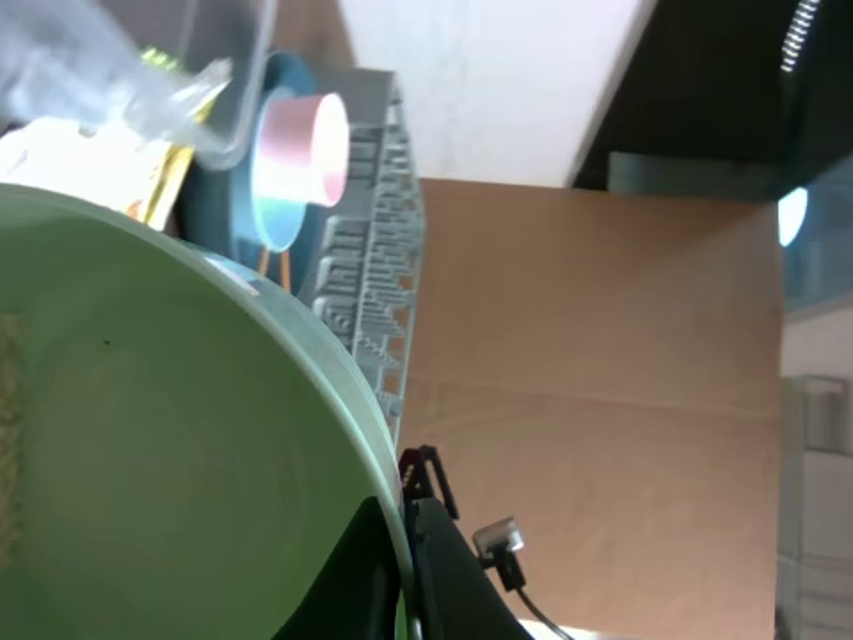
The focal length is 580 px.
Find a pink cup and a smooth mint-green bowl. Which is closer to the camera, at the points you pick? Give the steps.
Pink cup: pixel (302, 141), depth: about 37.0 cm
Smooth mint-green bowl: pixel (210, 450), depth: about 12.0 cm
Comparison: 12.0 < 37.0
Closer to the camera: smooth mint-green bowl
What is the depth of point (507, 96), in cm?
88.4
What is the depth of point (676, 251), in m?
1.132
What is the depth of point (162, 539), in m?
0.126
